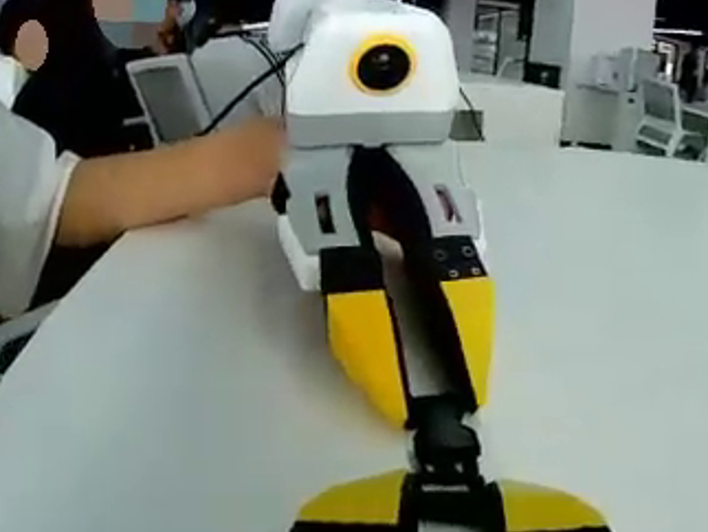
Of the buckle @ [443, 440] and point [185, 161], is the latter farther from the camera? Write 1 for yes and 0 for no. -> 1
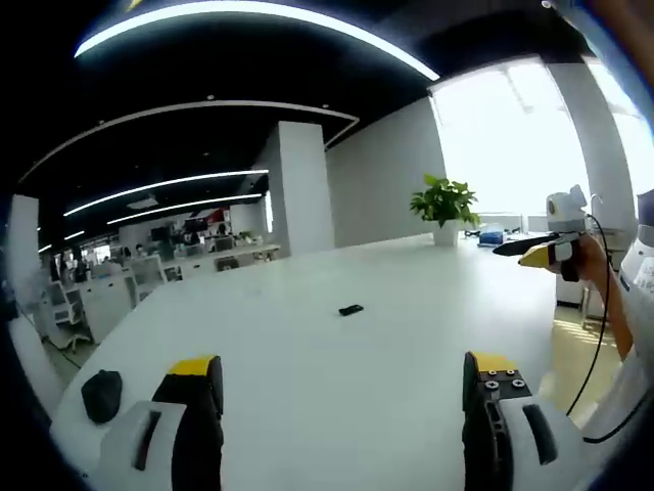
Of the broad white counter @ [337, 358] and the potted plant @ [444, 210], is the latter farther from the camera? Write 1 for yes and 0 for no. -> 1
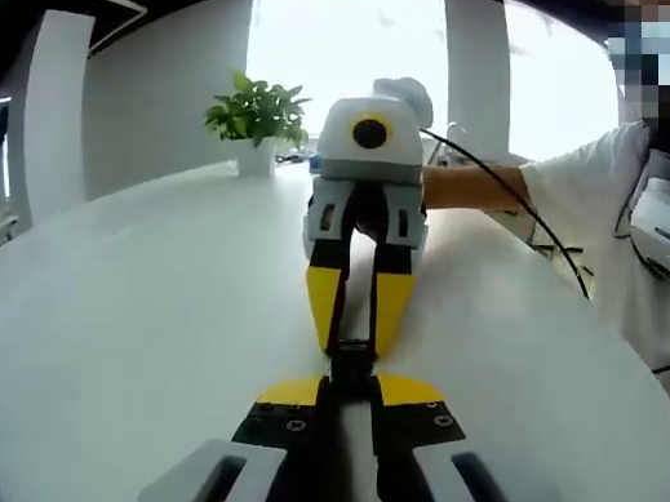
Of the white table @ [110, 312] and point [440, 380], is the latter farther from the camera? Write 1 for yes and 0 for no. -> 0
